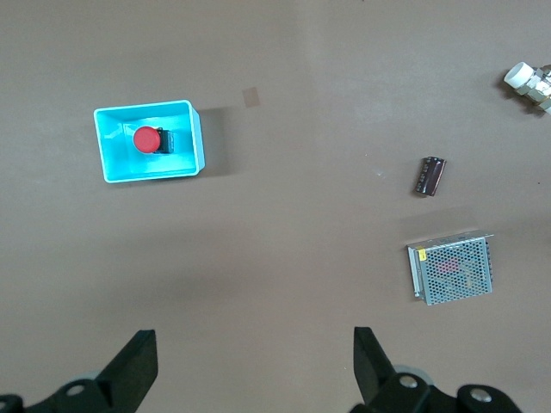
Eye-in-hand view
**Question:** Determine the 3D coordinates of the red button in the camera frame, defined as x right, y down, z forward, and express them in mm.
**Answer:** [-189, -105, 477]

